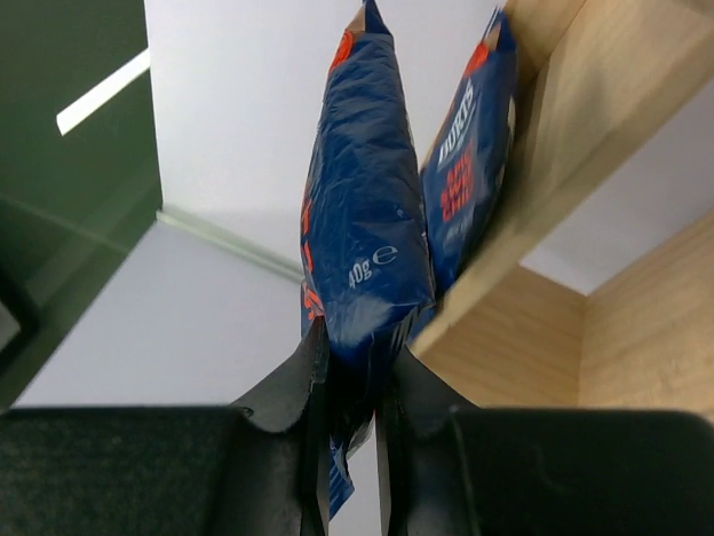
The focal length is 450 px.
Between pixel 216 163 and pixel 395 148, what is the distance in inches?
29.95

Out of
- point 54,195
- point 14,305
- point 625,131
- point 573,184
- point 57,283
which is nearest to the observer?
point 625,131

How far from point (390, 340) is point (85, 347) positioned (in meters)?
0.877

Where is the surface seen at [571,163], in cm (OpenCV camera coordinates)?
(10.8, -5.2, 22.3)

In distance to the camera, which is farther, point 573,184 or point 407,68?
point 407,68

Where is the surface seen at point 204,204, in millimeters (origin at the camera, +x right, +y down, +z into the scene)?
(-317, -132, 931)

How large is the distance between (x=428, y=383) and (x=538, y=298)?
505 millimetres

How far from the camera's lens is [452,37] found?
1.723ft

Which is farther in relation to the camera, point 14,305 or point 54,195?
point 14,305

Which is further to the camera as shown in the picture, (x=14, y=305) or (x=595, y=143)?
(x=14, y=305)

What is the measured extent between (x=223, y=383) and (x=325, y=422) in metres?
0.803

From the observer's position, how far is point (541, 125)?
0.296 meters

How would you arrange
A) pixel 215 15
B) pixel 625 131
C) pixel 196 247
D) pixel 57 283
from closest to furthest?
1. pixel 625 131
2. pixel 215 15
3. pixel 196 247
4. pixel 57 283

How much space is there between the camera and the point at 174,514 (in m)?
0.030

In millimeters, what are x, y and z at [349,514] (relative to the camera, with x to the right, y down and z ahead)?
(-13, 431, 774)

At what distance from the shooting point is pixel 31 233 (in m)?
1.528

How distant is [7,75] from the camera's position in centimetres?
104.3

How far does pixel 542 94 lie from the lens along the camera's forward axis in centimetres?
32.3

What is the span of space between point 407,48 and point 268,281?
577mm

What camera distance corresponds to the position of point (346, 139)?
0.138 metres

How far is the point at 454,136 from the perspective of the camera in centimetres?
37.2

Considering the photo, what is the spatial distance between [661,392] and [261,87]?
624 mm

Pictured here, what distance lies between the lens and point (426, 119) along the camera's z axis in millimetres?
617
